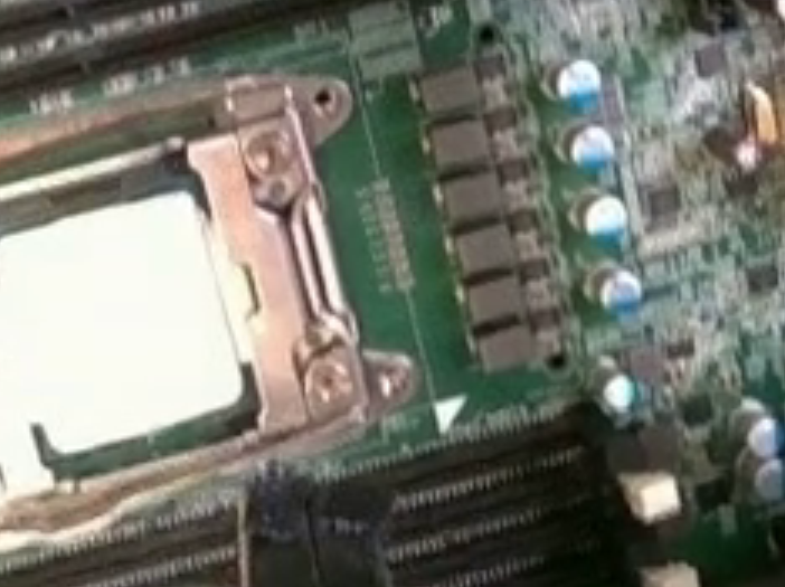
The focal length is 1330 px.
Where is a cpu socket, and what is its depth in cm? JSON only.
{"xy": [109, 290], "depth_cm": 23.9}
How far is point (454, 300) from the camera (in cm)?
25.3
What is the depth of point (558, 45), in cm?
24.6
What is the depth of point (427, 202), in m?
0.249
